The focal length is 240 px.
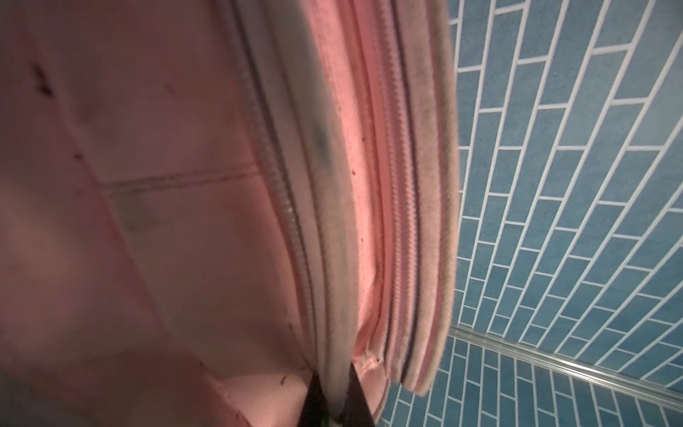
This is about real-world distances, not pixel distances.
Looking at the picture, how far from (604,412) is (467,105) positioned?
0.796 meters

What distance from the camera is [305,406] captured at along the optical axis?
2.78 inches

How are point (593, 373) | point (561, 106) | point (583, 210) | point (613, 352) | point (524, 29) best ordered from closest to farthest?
point (524, 29) → point (561, 106) → point (583, 210) → point (613, 352) → point (593, 373)

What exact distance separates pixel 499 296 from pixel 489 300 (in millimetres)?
32

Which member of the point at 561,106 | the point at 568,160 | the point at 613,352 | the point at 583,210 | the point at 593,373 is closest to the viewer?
the point at 561,106

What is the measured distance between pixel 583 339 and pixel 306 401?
862 millimetres

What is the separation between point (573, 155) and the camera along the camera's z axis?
0.395m

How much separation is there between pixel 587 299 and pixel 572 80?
0.451m

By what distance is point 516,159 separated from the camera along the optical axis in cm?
43.7

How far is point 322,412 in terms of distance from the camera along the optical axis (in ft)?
0.223

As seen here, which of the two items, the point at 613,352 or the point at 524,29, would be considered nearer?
the point at 524,29

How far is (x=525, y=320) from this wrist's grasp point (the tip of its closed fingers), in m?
0.798

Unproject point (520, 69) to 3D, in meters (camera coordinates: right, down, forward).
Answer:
(0.288, -0.233, 0.366)

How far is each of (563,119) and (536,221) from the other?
190 millimetres

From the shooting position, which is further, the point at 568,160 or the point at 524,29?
the point at 568,160

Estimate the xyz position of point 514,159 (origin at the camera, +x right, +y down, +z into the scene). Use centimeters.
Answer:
(33.5, -12.4, 43.9)

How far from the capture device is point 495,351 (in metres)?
0.747

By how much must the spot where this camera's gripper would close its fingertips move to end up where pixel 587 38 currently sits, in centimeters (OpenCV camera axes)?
(34.0, -29.3, 22.5)

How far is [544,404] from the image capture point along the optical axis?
63.5cm

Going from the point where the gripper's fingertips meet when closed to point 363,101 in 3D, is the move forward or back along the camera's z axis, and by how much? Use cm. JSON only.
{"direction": "back", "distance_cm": 2.4}

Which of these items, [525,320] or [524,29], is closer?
[524,29]

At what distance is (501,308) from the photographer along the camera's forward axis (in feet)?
2.209

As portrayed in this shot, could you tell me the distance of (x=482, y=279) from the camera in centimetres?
64.2

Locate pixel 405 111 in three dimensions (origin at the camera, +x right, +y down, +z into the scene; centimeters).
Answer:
(2.1, -3.3, 6.9)

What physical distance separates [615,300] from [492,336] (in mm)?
323

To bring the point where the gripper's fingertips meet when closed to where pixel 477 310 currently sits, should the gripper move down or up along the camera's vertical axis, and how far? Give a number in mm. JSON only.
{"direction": "down", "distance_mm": 171}

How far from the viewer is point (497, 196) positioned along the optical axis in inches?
19.34
